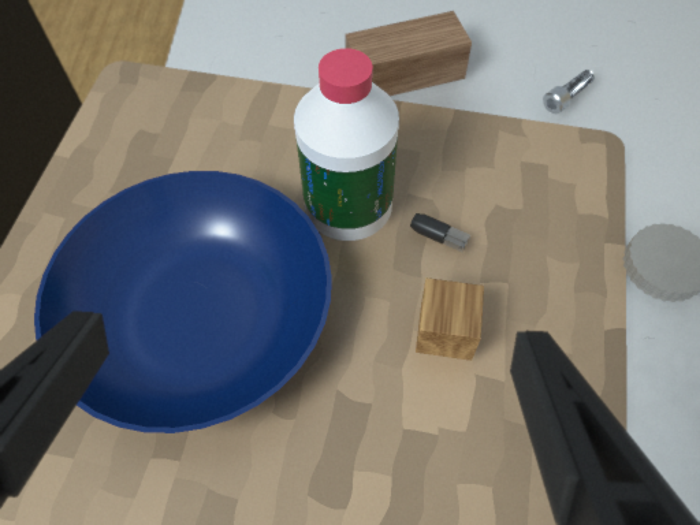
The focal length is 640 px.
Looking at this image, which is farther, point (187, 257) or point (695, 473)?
point (187, 257)

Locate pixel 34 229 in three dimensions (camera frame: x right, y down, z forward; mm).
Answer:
(-225, -24, 456)

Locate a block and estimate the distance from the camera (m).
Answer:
(414, 52), 0.488 m

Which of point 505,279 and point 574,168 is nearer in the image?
point 505,279

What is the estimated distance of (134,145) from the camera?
1.620ft

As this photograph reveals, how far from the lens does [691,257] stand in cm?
42.3

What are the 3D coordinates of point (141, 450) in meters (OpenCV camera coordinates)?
(-0.123, 0.111, 0.375)

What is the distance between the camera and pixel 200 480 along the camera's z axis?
0.37 metres

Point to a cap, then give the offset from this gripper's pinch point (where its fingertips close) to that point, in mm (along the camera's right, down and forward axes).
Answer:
[665,261], offset (216, -15, 303)

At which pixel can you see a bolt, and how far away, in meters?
(568, 92), 0.496 meters

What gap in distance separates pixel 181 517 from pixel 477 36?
444 mm

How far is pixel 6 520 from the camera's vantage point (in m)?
0.36

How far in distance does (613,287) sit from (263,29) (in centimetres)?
36.4

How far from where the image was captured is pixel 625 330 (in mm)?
411

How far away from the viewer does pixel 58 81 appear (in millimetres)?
1042

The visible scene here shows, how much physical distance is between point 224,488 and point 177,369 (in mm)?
79

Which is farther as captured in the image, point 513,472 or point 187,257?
point 187,257

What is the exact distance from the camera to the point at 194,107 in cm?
51.3

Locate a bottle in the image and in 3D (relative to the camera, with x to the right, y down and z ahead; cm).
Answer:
(346, 148), at (-0.2, -6.6, 36.8)

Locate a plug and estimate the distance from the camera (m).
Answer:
(439,231), 0.436 m

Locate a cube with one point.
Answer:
(450, 319)

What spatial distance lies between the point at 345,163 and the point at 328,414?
151 millimetres

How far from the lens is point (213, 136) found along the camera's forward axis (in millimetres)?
498
